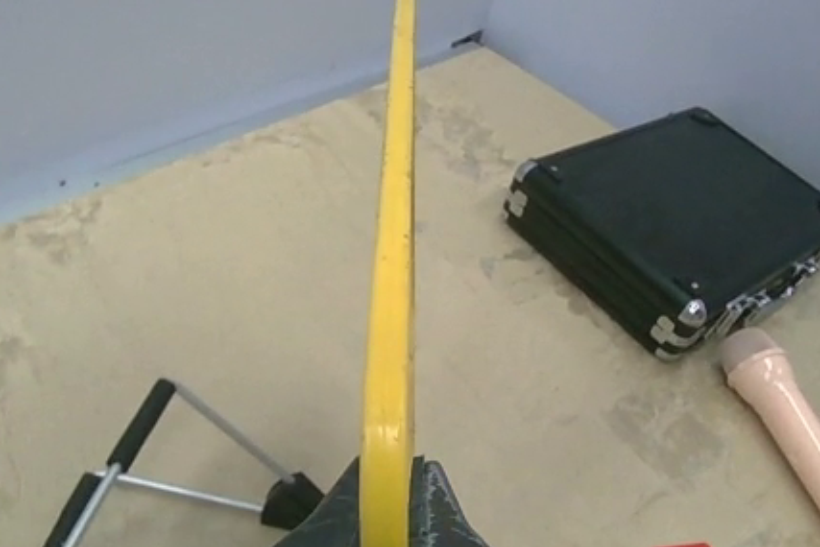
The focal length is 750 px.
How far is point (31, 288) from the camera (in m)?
0.502
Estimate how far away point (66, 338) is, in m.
0.483
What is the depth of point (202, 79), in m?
0.646
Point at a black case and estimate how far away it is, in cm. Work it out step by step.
Position in the image: (682, 229)
Endpoints: (592, 143), (774, 305)
Size in the image = sqrt((774 - 592)^2 + (305 - 143)^2) = 244 px
Real size: about 21.8 cm
Distance from the camera = focal length * real size / size in the image = 750 * 21.8 / 244 = 67.0 cm
